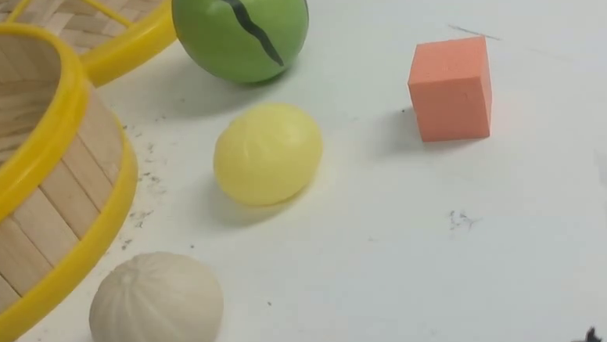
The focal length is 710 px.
What is the direct line distance between the spot at <107, 12> and the spot at <228, 40> in centimeters? Use a full sentence.
From the spot at <107, 12> to the spot at <228, 40> it is 14.8 cm.
Which of the spot at <501, 303> and the spot at <107, 12> is the camera farther from? Use a full sentence.
Out of the spot at <501, 303> and the spot at <107, 12>, the one further from the camera is the spot at <107, 12>.
Depth estimate for the spot at <228, 40>, please. I need it in centimeters. Use a full sentence.
The distance between the lens and the spot at <228, 40> is 39.6 cm.
Does the spot at <146, 60> appear deeper in the image than the spot at <41, 200>? (Y/N)
Y
Find the distance between the spot at <181, 93> and the camera. I need it in centimeters. Use a full sentence.
The distance from the camera to the spot at <181, 93> is 46.7 cm.
how far away is the spot at <146, 60> from the spot at <52, 271>
I need it in centimeters. Use a full sentence.
Measured in 3D, the distance from the spot at <52, 271> to the spot at <146, 60> is 20.7 cm.
